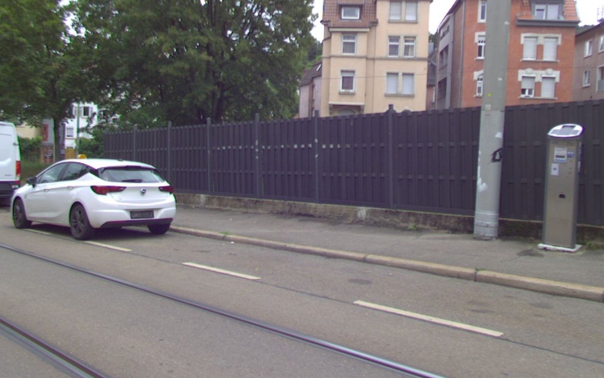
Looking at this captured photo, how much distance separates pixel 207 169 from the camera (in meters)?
13.6

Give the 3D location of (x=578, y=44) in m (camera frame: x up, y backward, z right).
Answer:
(14.04, -50.74, 27.78)

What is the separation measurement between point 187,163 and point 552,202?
31.4 feet

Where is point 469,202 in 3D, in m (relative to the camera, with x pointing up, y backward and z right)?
(-0.21, -8.88, 2.87)

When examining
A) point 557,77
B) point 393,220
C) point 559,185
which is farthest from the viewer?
point 557,77

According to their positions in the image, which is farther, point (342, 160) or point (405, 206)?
point (342, 160)

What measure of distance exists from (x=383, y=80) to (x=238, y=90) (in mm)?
21780

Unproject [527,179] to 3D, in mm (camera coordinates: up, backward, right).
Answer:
(137, -8165, 3563)

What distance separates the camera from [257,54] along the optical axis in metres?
22.3

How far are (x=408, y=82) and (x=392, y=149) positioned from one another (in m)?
35.3

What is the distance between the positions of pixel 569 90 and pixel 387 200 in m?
38.6

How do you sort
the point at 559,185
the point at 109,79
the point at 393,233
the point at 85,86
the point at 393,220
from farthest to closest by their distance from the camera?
the point at 109,79 > the point at 85,86 > the point at 393,220 > the point at 393,233 > the point at 559,185

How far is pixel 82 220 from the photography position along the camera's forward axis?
9.24 m

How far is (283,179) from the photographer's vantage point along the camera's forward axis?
11.8 m

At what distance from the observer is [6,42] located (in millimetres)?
22041

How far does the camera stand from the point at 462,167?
349 inches

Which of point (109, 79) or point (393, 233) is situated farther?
point (109, 79)

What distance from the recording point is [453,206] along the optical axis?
9031mm

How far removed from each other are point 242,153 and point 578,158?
25.2 ft

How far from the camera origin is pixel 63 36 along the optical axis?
2306cm

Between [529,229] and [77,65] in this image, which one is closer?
[529,229]

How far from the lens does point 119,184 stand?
9272mm

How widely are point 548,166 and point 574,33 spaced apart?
131ft
